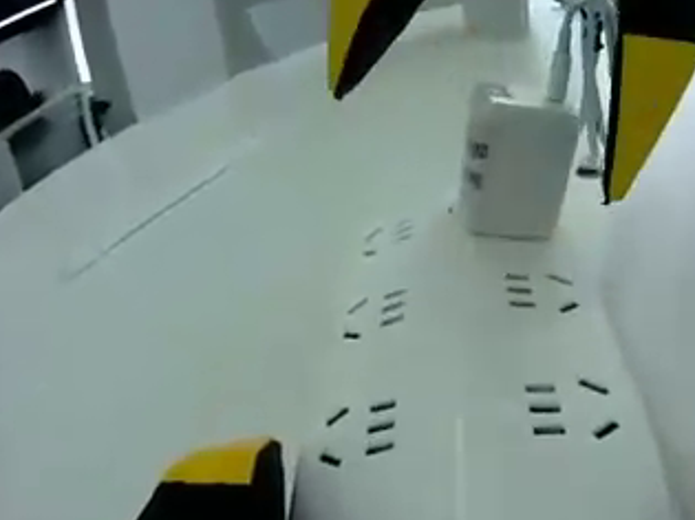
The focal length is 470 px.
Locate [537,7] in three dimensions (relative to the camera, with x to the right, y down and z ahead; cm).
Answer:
(45.9, -66.2, 101.2)

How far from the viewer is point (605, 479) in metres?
0.085

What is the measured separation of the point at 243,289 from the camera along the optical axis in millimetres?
244

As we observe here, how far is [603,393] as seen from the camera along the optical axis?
0.106 metres

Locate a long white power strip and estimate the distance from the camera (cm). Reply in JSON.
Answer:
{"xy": [464, 426], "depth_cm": 10.7}

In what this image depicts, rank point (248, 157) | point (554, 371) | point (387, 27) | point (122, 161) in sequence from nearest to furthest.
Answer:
point (554, 371), point (387, 27), point (248, 157), point (122, 161)

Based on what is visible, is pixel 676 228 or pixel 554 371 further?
pixel 676 228

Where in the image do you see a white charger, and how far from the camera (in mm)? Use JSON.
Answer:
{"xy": [515, 157], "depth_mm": 144}

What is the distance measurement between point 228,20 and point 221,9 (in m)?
0.088

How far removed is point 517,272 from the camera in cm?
14.8

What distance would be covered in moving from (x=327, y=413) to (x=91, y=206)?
0.460 m

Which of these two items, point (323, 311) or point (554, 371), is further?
point (323, 311)

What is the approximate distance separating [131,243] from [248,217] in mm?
109

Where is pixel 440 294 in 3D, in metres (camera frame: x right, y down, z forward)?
(0.030, 0.011, 0.149)

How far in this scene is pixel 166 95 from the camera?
8.084 feet

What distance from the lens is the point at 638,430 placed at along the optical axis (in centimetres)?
9.3

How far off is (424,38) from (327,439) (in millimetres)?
872

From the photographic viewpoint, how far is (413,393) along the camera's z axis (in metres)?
0.121

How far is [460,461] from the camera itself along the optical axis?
98 millimetres
